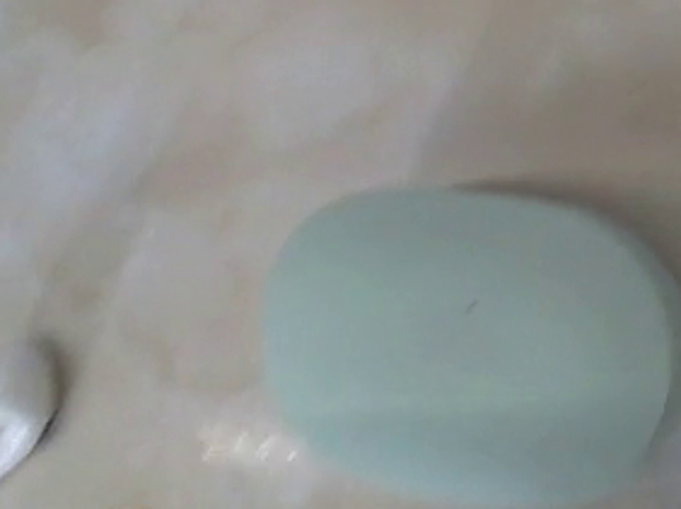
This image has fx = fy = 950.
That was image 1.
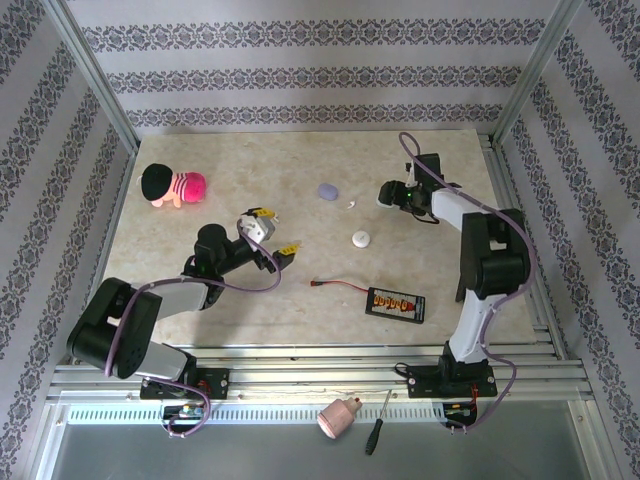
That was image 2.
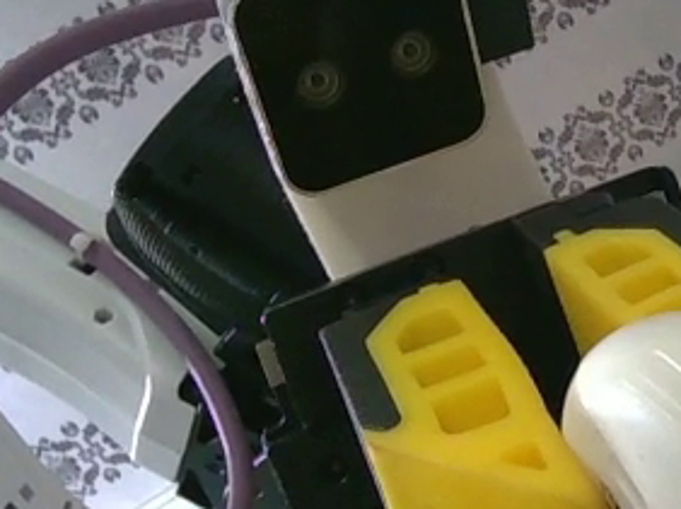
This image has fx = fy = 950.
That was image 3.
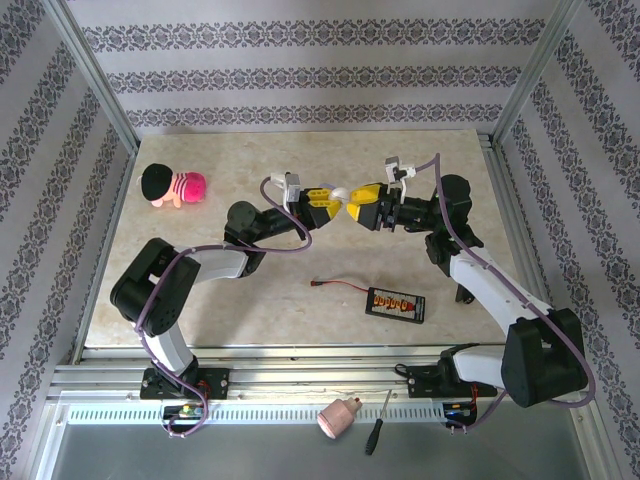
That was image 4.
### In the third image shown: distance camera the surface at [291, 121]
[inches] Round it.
approximately 7 inches

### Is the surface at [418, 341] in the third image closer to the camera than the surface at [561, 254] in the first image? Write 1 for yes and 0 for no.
0

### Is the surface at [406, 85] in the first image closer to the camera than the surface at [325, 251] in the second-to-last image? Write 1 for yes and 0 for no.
1

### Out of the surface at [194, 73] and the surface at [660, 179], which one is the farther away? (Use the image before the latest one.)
the surface at [194, 73]

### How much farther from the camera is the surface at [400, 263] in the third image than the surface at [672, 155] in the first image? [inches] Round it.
2 inches

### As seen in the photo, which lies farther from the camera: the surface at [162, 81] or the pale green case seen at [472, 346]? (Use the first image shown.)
the surface at [162, 81]

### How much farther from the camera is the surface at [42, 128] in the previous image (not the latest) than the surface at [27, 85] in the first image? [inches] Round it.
23 inches

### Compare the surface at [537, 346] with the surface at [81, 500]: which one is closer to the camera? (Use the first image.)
the surface at [537, 346]

